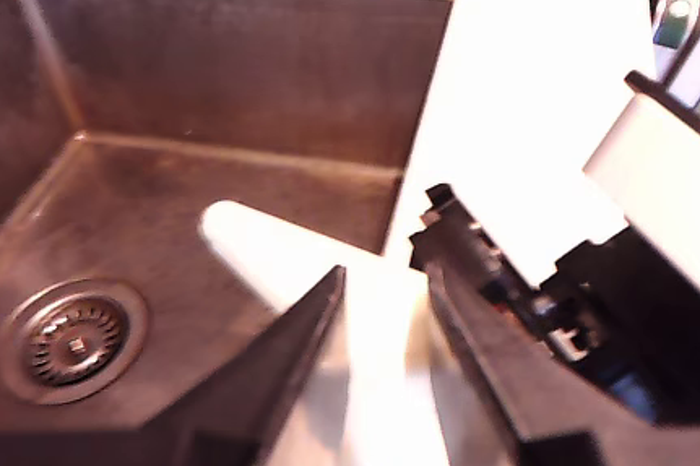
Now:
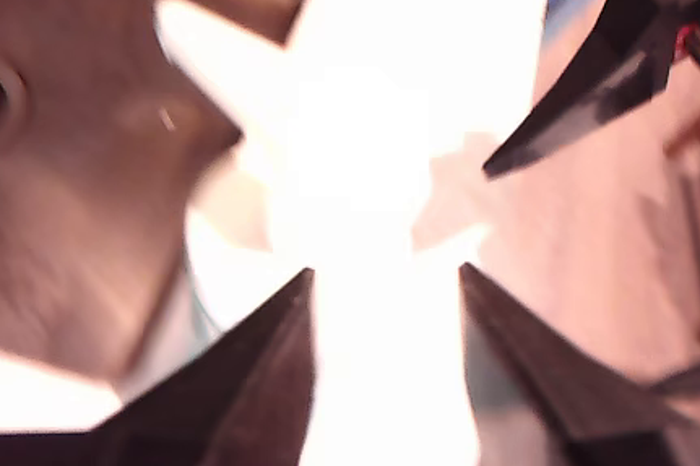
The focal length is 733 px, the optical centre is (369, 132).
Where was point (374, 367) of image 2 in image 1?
out of view
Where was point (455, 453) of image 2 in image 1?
out of view
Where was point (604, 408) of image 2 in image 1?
on the gripper
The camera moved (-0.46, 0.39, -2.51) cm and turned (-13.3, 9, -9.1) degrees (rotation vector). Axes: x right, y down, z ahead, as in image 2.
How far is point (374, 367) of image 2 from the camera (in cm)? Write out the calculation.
Same point in image 1: out of view, so can't triangulate
Depth by eye ~ 29.8 cm
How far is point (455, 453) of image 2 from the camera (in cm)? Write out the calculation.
Same point in image 1: out of view, so can't triangulate
Depth by eye ~ 28.4 cm
